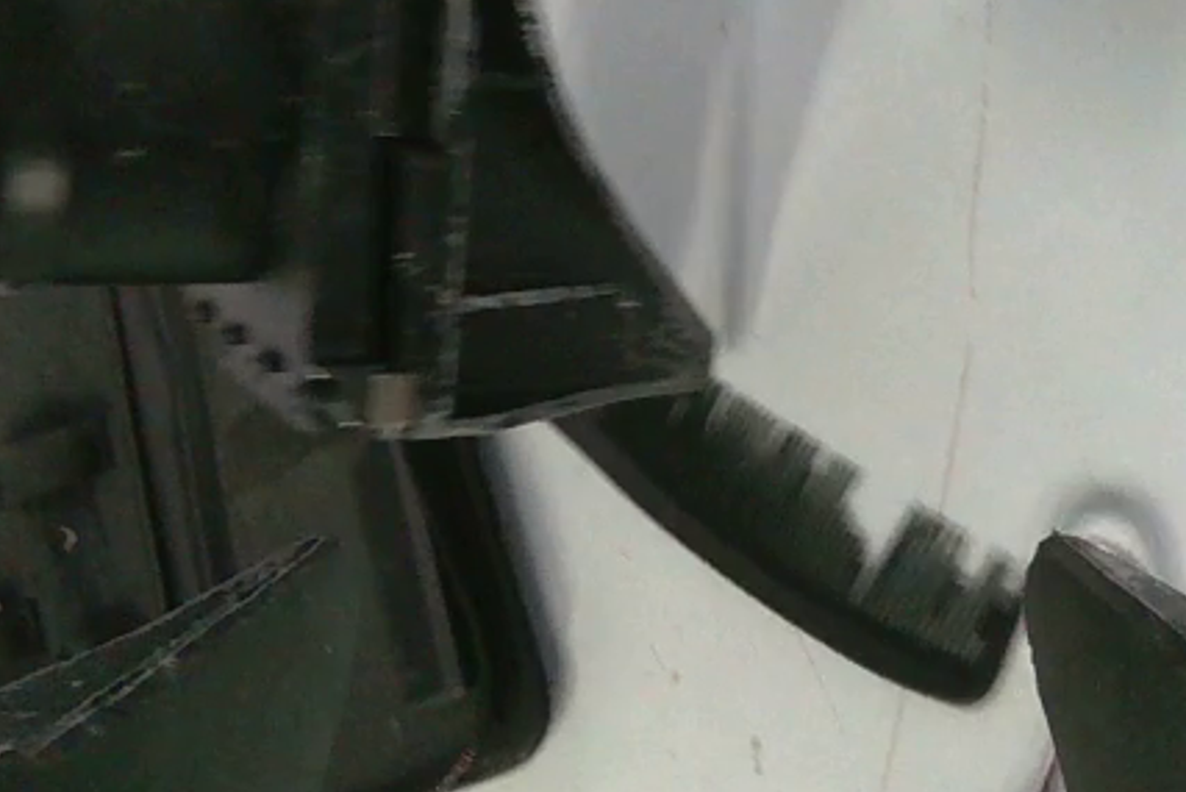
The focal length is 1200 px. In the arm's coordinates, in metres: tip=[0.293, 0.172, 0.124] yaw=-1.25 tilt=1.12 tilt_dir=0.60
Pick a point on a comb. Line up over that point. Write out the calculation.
Comb: at (809, 518)
Spot straight below the gripper: (967, 582)
Offset right in the image: about -0.034 m
Offset up in the image: about 0.015 m
Image right, in the arm's axes = (cos(yaw), sin(yaw)) = (cos(-1.25), sin(-1.25)) = (0.315, -0.949)
Image up, in the arm's axes = (-sin(yaw), cos(yaw)) = (0.949, 0.315)
Move = offset right * image right + offset up * image up = -0.034 * (0.315, -0.949) + 0.015 * (0.949, 0.315) = (0.004, 0.037) m
Target = tip + move = (0.293, 0.172) + (0.004, 0.037) = (0.297, 0.209) m
Length of the move = sqrt(0.004^2 + 0.037^2) = 0.037 m
Lined up to begin with (within 0.02 m)? 0.037 >= 0.02, so no
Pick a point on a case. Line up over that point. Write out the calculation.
Case: at (34, 507)
Spot straight below the gripper: (967, 582)
Offset right in the image: about -0.283 m
Offset up in the image: about 0.027 m
Image right, in the arm's axes = (cos(yaw), sin(yaw)) = (cos(-1.25), sin(-1.25)) = (0.315, -0.949)
Image up, in the arm's axes = (-sin(yaw), cos(yaw)) = (0.949, 0.315)
Move = offset right * image right + offset up * image up = -0.283 * (0.315, -0.949) + 0.027 * (0.949, 0.315) = (-0.064, 0.277) m
Target = tip + move = (0.293, 0.172) + (-0.064, 0.277) = (0.229, 0.449) m
Length of the move = sqrt((-0.064)^2 + 0.277^2) = 0.284 m
Lined up to begin with (within 0.02 m)? 0.284 >= 0.02, so no
